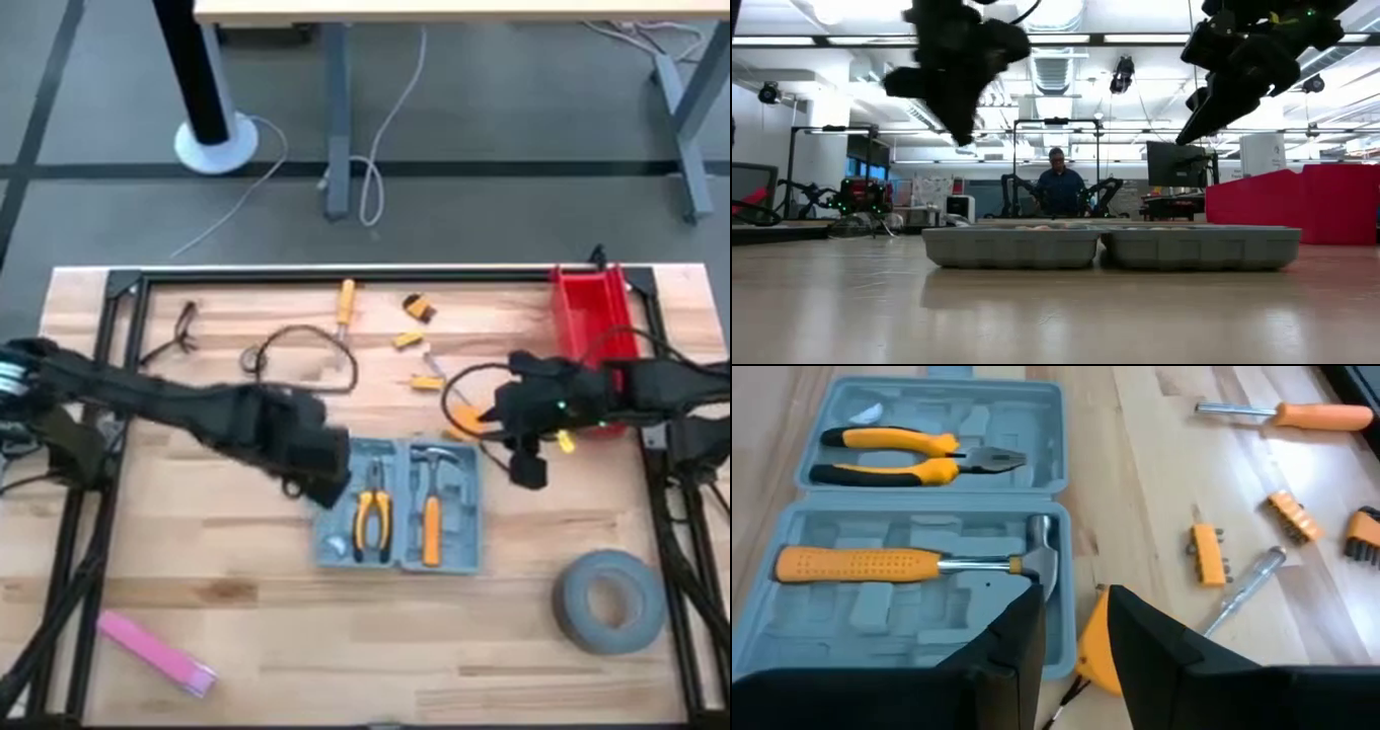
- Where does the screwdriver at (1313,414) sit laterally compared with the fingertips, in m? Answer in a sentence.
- My estimate is 0.24 m right.
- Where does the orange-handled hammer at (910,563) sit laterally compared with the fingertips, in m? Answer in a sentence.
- My estimate is 0.11 m left.
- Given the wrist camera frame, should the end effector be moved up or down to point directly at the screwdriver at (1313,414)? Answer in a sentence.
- I'd say up.
